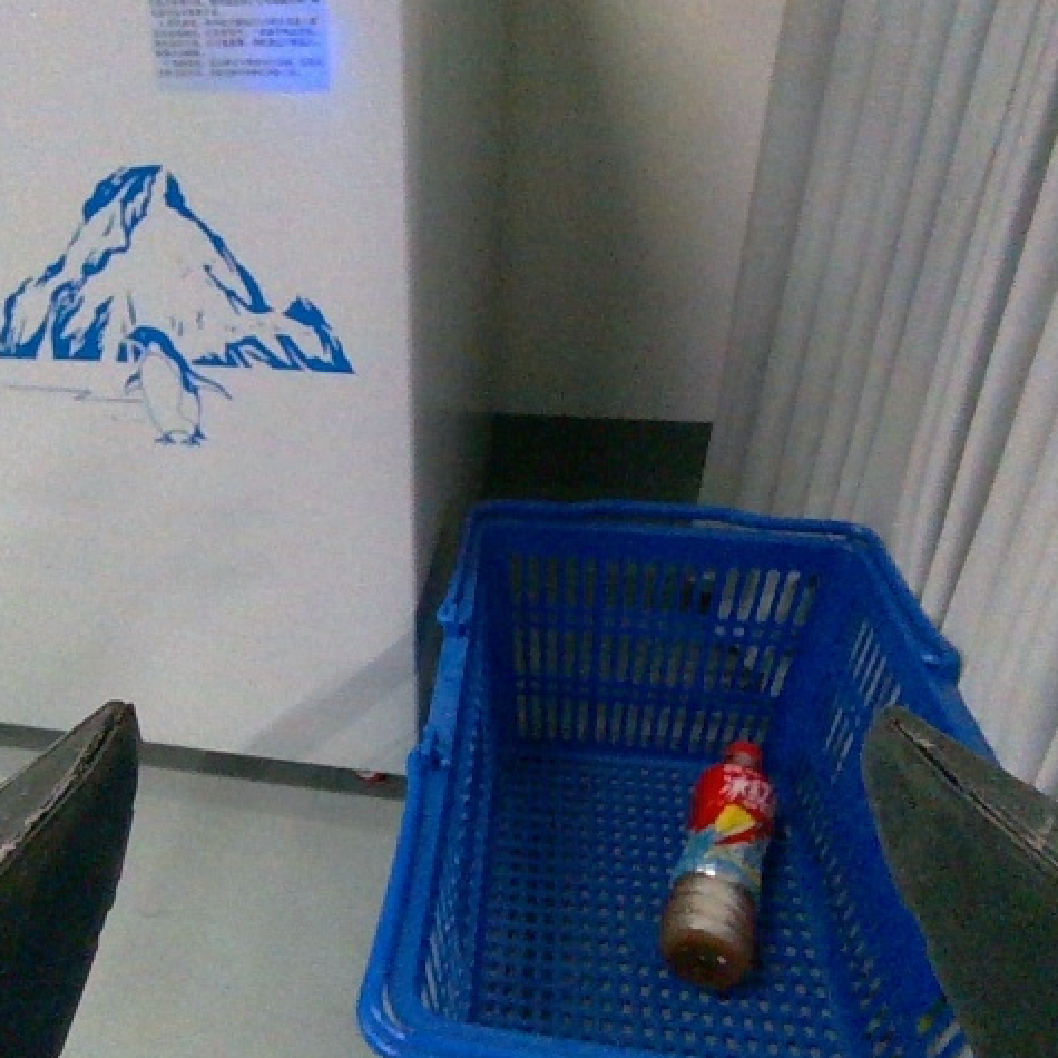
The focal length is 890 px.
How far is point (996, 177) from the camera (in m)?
0.479
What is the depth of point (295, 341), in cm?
53.9
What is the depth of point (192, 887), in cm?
70.3
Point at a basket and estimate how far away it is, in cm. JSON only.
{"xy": [627, 638], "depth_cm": 73.2}
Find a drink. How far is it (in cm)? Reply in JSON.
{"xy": [711, 916], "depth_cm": 61.1}
